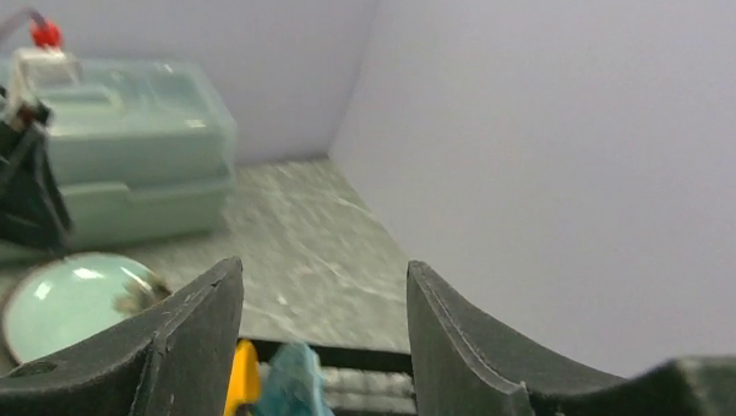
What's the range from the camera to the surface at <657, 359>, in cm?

The surface at <657, 359> sits about 65.3 centimetres away.

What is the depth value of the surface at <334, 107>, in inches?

That's 43.1 inches.

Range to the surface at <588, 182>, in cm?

That's 69.3 centimetres.

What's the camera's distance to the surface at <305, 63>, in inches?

I'd say 38.7 inches.

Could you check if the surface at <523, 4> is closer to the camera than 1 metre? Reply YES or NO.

YES

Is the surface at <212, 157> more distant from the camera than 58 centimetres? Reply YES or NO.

YES

